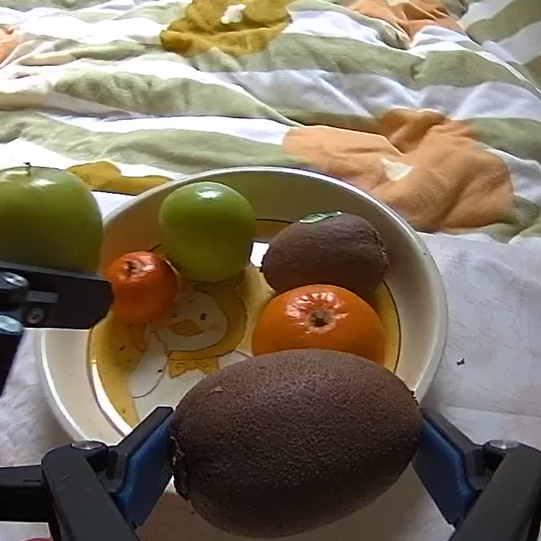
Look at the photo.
1. Suppose a depth sensor read the kiwi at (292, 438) as exactly as far away as the green apple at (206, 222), and the reading for the green apple was accurate. Was the reading for the kiwi too low or too high?
too high
2. If someone denied that the green apple is nearer the camera than the kiwi, would they be wrong or right?
right
3. Suppose an object were set at the exact midpoint of the green apple and the large orange at (313, 316). Would it show up right of the green apple in the image?
yes
4. With y measured upward from the image's bottom edge, is the y of the large orange at (313, 316) less than the y of the kiwi?
no
5. After trading the spots of the kiwi and the green apple, which way would the green apple have moved in the picture, left or right?
right
6. If this picture were rotated 90 degrees counterclockwise, which of the large orange at (313, 316) or the kiwi would be further left?
the large orange
